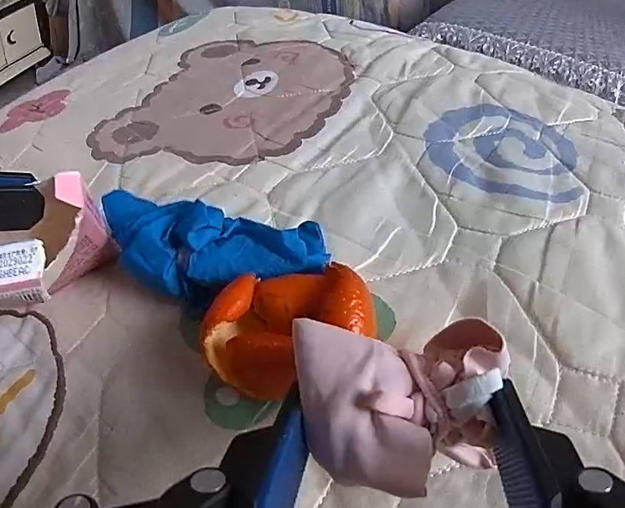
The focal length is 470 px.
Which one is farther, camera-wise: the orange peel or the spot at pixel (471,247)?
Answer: the spot at pixel (471,247)
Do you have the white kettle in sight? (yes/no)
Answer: no
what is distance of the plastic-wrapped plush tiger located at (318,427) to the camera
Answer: not found
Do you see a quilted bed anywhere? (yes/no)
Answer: yes
